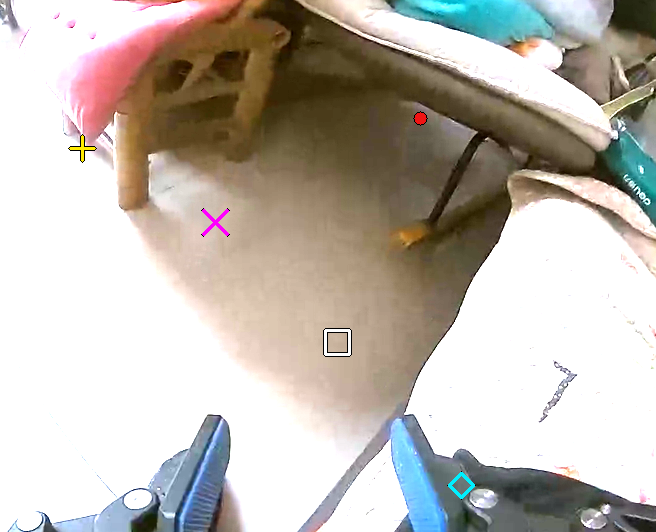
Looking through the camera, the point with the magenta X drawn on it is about 655mm away.
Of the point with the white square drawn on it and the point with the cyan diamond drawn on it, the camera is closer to the point with the cyan diamond drawn on it.
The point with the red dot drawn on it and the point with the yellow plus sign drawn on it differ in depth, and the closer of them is the point with the yellow plus sign drawn on it.
